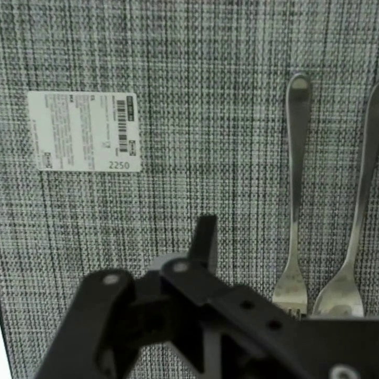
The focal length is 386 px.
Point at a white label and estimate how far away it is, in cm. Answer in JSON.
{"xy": [85, 132], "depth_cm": 21.9}
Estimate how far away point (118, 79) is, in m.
0.212
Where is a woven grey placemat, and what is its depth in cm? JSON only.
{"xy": [201, 132], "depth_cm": 21.9}
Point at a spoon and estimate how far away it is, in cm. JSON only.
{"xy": [365, 184], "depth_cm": 22.3}
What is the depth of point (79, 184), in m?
0.228
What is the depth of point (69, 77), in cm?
21.1
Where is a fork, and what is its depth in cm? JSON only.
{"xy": [296, 158], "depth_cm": 22.0}
